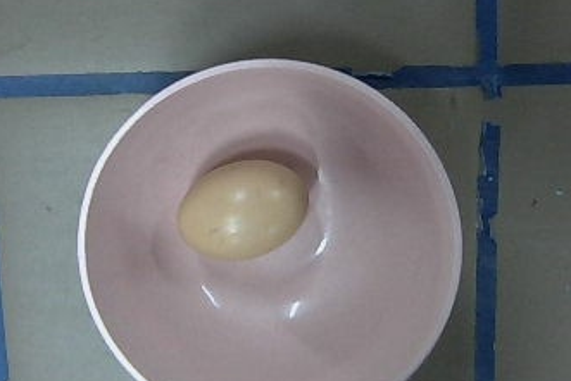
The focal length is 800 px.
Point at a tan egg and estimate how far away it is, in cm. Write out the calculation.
Location: (245, 207)
Endpoints: (180, 210), (306, 210)
Apparent span = 306 - 180 = 126 px
Real span ~ 5.5 cm
Distance from the camera = focal length * real span / apparent span = 800 * 5.5 / 126 = 34.9 cm
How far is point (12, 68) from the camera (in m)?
0.363
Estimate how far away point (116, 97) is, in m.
0.367
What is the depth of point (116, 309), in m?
0.329
